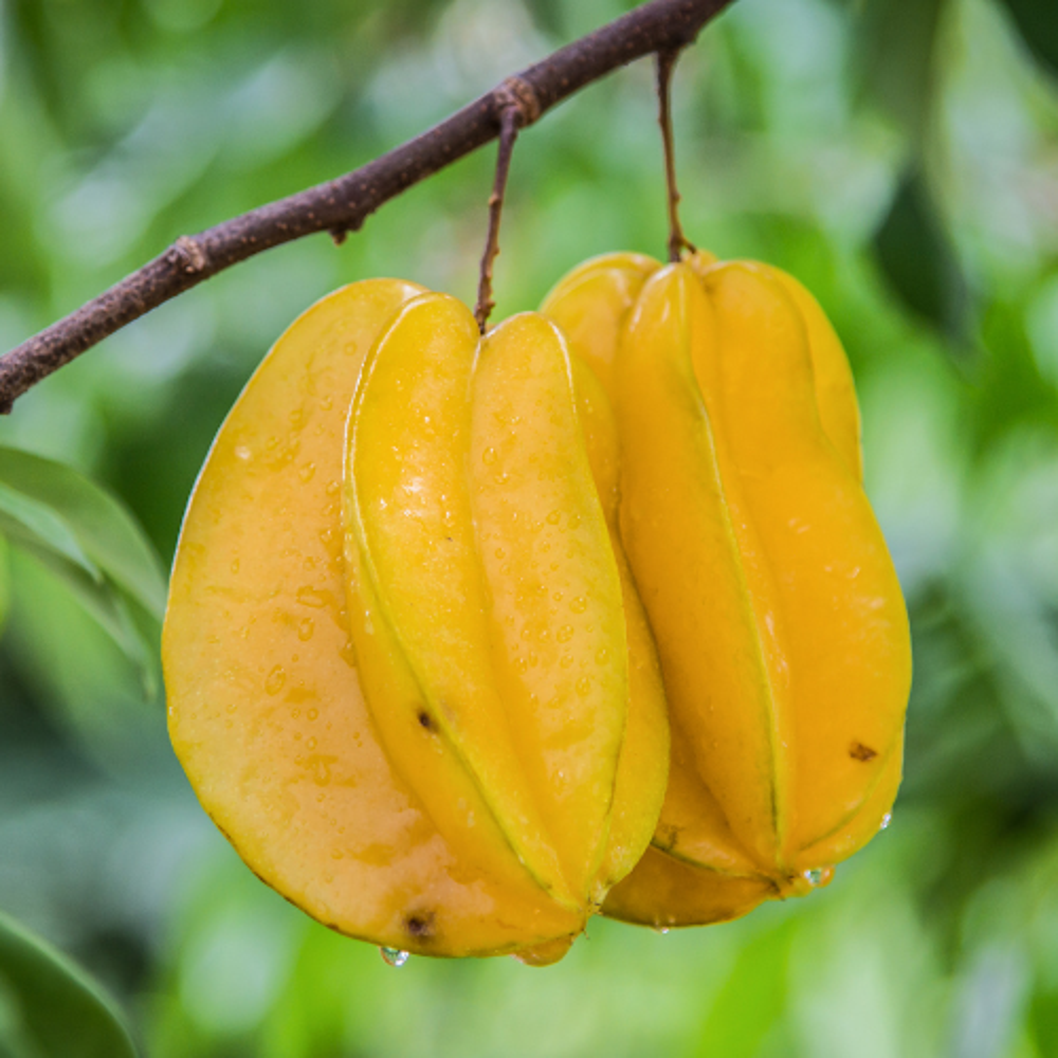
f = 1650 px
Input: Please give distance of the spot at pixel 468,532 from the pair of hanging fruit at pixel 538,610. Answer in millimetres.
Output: Somewhere around 16 mm.
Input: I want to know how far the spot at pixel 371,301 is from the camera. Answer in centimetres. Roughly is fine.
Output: 26 cm from the camera.
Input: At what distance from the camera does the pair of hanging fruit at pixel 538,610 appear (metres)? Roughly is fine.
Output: Its depth is about 0.23 m.
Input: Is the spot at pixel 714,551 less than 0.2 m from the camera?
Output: No
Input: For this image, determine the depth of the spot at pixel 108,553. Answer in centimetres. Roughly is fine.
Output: About 28 cm.
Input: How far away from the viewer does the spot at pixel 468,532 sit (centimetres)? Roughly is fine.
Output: It's about 23 cm away.
